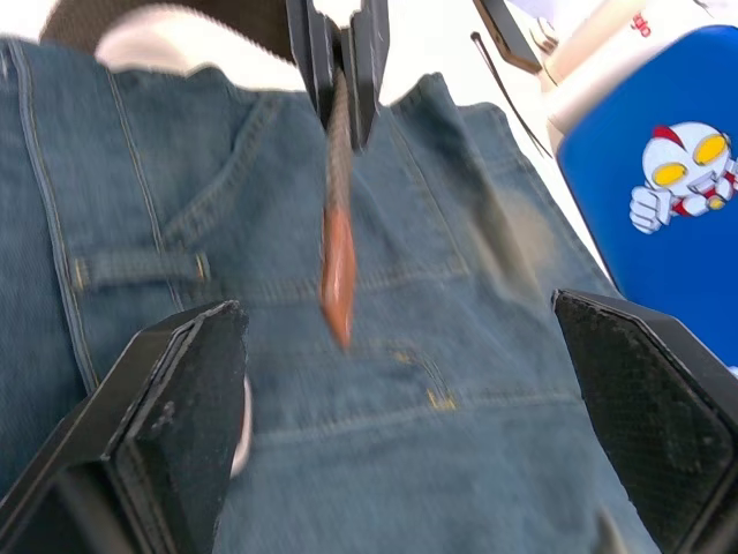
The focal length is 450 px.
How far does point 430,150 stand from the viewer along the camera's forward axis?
371mm

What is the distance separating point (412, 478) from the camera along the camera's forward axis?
23.4 cm

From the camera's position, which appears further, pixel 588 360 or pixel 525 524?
pixel 525 524

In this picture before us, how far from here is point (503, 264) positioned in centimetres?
36.6

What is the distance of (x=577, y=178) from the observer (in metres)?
0.518

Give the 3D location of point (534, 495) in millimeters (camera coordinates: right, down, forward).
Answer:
(102, 137, 278)

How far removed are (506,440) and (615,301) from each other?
0.228m

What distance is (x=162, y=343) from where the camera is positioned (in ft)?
0.231

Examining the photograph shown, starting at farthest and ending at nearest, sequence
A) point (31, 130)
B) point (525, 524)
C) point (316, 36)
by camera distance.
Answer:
point (525, 524) → point (31, 130) → point (316, 36)

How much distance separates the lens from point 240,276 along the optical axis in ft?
0.741

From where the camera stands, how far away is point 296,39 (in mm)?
155

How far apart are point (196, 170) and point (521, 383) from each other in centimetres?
25.0

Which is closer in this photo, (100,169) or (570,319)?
(570,319)

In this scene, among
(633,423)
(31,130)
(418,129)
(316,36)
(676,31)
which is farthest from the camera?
(676,31)

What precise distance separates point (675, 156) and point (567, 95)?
18.8cm

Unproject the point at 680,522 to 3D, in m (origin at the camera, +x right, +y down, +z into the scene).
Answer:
(0.045, 0.035, 0.064)

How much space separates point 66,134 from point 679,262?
490 millimetres

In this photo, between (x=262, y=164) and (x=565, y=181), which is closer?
(x=262, y=164)

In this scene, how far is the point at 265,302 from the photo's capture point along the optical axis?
0.752 feet

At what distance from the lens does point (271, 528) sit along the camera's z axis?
18.5 centimetres

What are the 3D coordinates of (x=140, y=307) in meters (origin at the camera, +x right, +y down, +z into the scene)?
(-0.095, 0.014, 0.190)

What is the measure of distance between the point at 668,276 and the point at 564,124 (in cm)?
25.6

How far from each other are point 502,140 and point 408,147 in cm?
15.4
